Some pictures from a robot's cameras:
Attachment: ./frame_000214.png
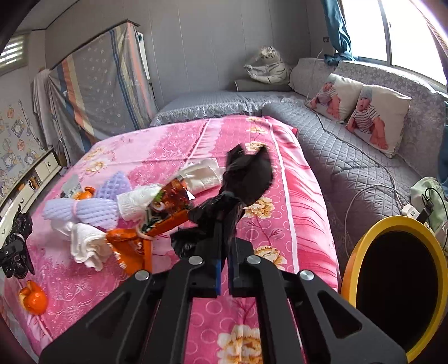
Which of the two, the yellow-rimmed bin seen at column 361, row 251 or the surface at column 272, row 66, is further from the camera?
The surface at column 272, row 66

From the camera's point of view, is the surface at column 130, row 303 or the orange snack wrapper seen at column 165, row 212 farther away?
The orange snack wrapper seen at column 165, row 212

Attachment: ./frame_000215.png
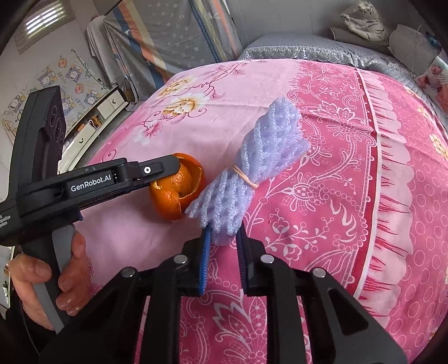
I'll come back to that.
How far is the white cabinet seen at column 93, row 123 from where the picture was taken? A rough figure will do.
1897 millimetres

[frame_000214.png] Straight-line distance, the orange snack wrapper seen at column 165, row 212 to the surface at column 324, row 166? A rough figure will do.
575 millimetres

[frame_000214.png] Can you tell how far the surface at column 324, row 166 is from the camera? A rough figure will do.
545 millimetres

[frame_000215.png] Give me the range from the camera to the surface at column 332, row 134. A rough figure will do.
156 millimetres

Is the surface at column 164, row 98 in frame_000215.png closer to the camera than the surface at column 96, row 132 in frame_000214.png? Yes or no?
Yes

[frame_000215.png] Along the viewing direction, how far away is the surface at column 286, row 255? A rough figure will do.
110 millimetres

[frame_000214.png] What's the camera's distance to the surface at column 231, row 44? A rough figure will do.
1696 millimetres

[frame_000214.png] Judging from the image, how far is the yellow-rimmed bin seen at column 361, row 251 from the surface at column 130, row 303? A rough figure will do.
258 millimetres

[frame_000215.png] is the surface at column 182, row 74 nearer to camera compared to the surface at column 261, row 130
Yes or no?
No

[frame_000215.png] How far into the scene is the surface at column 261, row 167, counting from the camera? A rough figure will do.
112 millimetres

